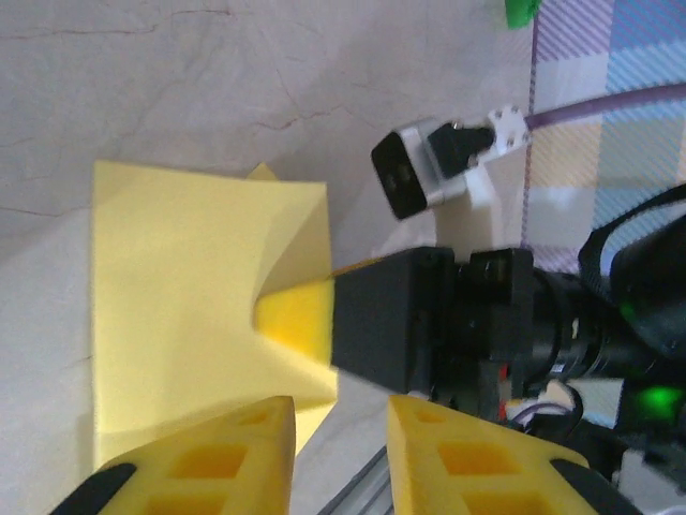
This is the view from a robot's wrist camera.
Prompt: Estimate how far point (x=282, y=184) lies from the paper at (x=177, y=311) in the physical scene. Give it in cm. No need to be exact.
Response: Approximately 7 cm

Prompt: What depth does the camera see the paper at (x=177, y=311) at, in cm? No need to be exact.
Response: Approximately 16 cm

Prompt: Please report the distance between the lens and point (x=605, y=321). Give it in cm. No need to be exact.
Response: Approximately 19 cm

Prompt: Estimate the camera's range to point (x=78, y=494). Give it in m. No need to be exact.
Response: Approximately 0.06 m

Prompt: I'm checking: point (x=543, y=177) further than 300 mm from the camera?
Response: Yep

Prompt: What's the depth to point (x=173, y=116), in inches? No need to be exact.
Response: Approximately 6 in

